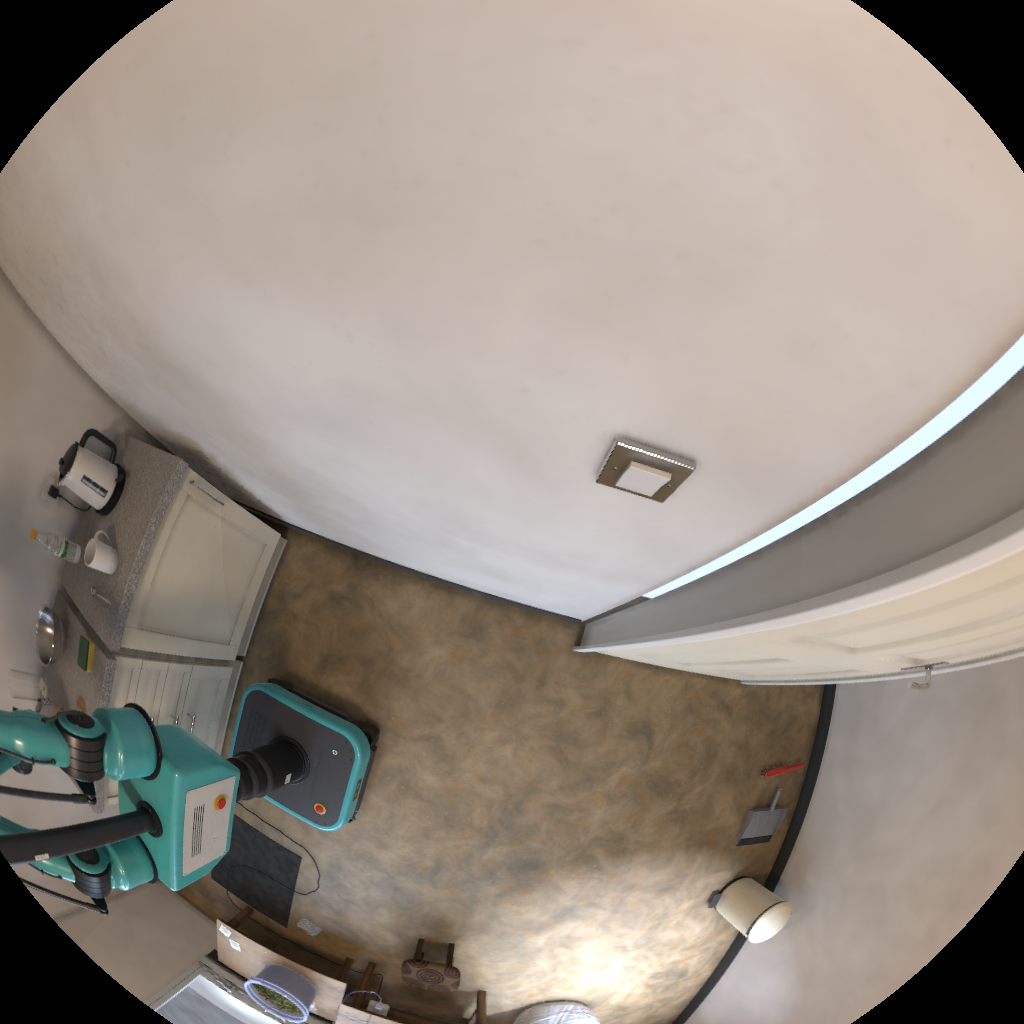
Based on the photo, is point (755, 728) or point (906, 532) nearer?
point (906, 532)

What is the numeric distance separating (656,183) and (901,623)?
0.570 metres

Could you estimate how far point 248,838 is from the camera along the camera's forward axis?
0.940 m

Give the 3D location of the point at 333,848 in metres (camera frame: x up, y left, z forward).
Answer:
(-1.474, 0.782, 1.004)

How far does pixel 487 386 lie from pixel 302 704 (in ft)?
4.426

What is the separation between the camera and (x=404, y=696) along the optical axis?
4.322ft

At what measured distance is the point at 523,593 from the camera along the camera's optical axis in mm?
1203

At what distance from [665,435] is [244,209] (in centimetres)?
42.3

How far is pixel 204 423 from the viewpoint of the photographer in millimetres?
640

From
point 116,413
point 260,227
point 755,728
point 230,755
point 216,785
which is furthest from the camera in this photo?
point 755,728

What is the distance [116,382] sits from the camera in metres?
0.563

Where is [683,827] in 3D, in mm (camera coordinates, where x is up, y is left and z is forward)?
(-1413, -768, 1102)

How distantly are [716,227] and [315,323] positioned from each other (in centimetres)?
34.3

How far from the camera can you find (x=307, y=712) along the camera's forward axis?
1055 millimetres

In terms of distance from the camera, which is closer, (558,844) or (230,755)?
(230,755)

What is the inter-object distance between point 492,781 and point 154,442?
1.918 m

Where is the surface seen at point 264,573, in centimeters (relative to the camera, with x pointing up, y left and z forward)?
(-26.1, 105.0, 131.4)

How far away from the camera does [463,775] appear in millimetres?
1205

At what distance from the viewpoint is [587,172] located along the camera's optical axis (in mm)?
133

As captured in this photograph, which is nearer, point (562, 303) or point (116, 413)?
point (562, 303)

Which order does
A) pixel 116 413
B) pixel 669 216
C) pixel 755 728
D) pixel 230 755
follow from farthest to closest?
pixel 755 728 > pixel 230 755 > pixel 116 413 > pixel 669 216

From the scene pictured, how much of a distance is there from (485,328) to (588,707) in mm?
1456

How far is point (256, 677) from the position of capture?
1.280m
